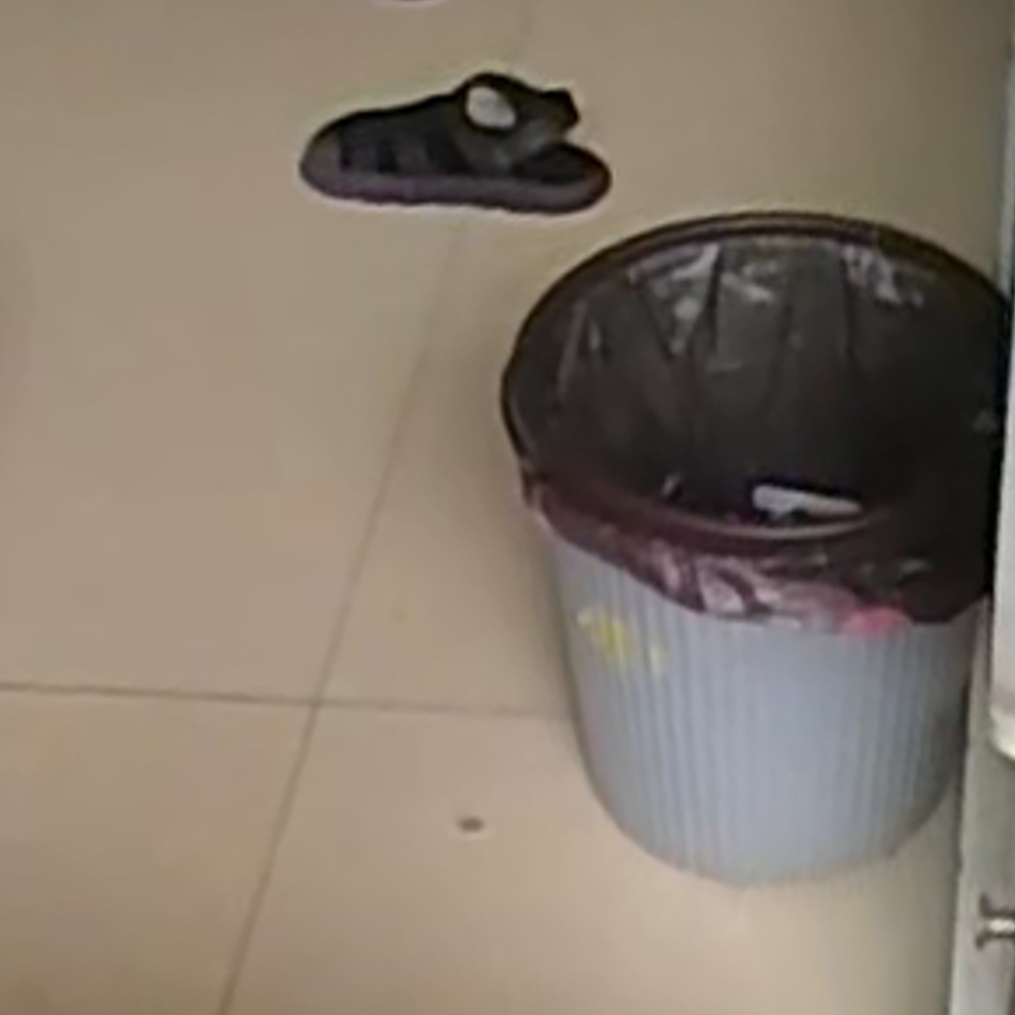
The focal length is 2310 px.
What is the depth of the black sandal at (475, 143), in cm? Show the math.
Edge pixels: (300, 155), (612, 175)
Real size ≈ 21.6 cm
Size in pixels = √((612 − 300)² + (175 − 155)²) = 313 px
Depth = focal length × real size ÷ size in pixels = 2310 × 21.6 ÷ 313 = 159.4 cm
